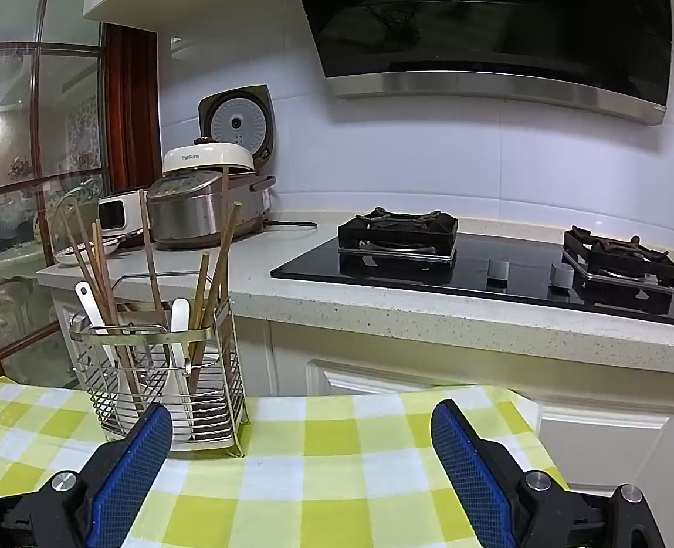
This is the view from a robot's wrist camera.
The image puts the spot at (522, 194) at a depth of 85.4 centimeters.
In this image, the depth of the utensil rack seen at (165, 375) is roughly 28.5 centimeters.
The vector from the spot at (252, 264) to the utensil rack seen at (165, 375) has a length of 38.2 centimeters.
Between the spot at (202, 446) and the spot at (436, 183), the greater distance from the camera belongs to the spot at (436, 183).
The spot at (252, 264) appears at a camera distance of 65.1 centimeters.
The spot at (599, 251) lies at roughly 51.1 centimeters from the camera.
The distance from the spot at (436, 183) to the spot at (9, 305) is 132.9 centimeters.
